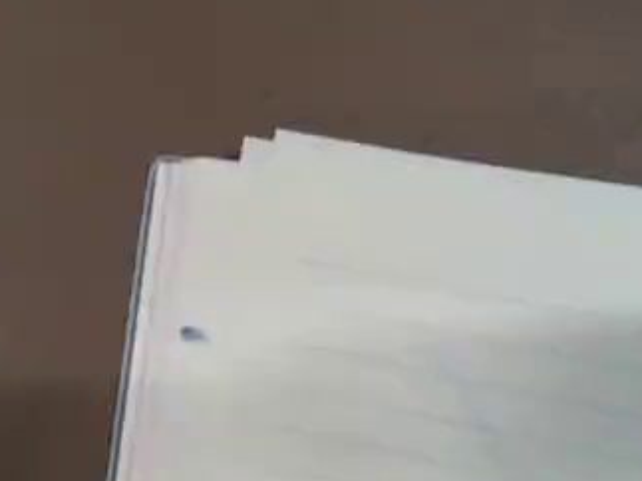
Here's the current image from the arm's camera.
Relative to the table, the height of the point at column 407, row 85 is 0.0 centimeters.
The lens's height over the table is 15.2 centimeters.
